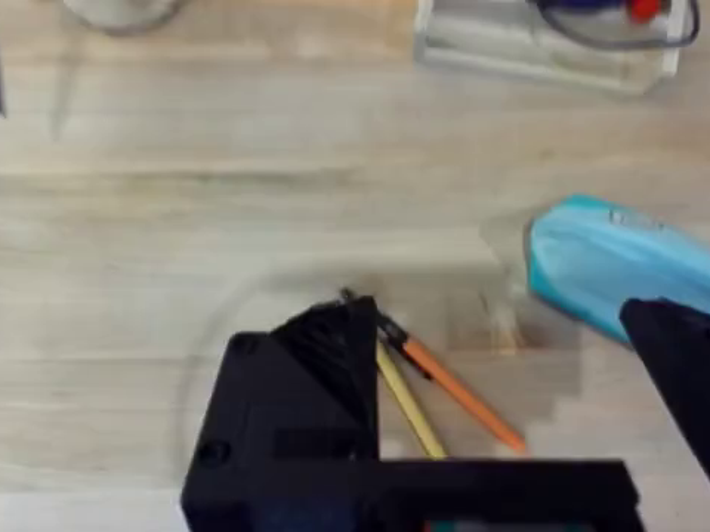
Query: Let me know the depth of the spot at (167, 418). Reply in plain English.
Result: Roughly 385 mm.
Query: Find the depth of the spot at (198, 163). Reply in plain English.
Result: Approximately 408 mm.
Query: So how far away from us is the spot at (422, 118) in this picture? Reply in plain English.
Result: Estimated at 406 mm.
Query: So is the spot at (139, 219) further from the camera than 600 mm, would you say? Answer yes or no.
Result: no
